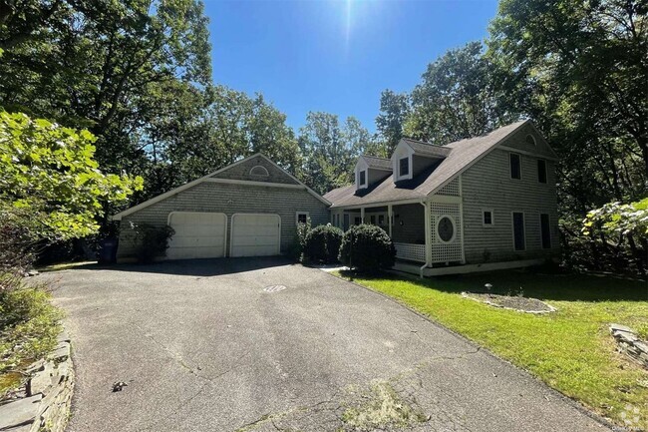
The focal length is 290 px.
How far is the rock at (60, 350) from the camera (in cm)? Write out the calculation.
Endpoints: (48, 355), (70, 355)
Physical span ≈ 28.6 cm
Span in pixels = 70 - 48 = 22 px
Distance = focal length · physical span / span in pixels = 290 · 28.6 / 22 = 377.0 cm
